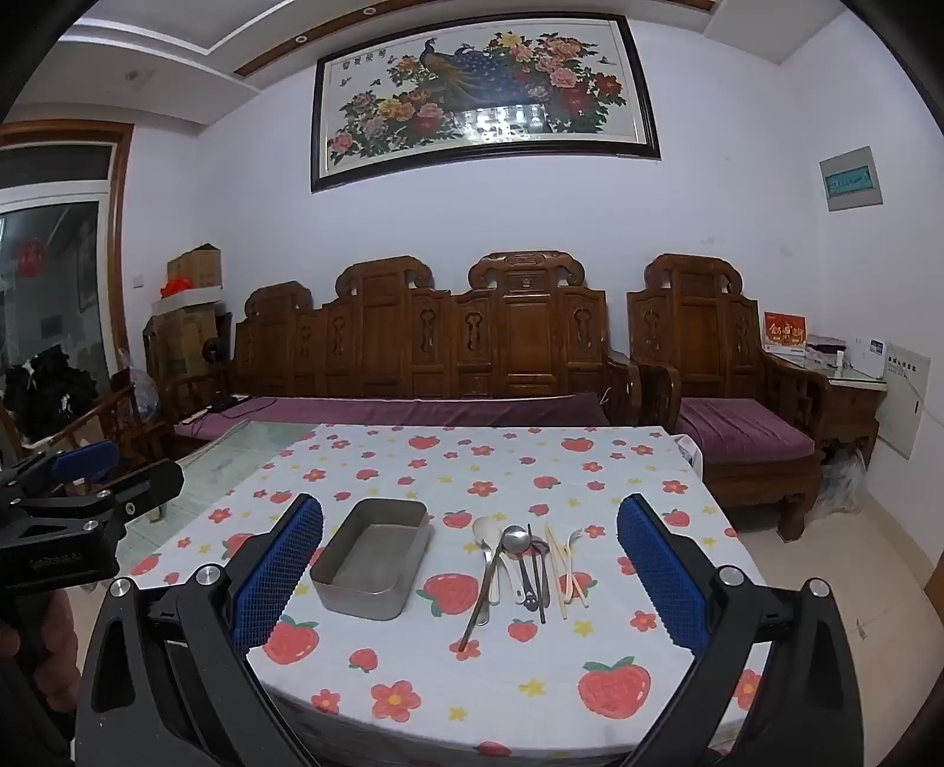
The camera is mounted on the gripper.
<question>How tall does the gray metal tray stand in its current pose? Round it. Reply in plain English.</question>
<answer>As it sits, the gray metal tray is 2 inches tall.</answer>
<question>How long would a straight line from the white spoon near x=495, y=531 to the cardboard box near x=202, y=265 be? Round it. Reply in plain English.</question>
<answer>Measured in 3D, the distance from the white spoon near x=495, y=531 to the cardboard box near x=202, y=265 is 93 inches.</answer>
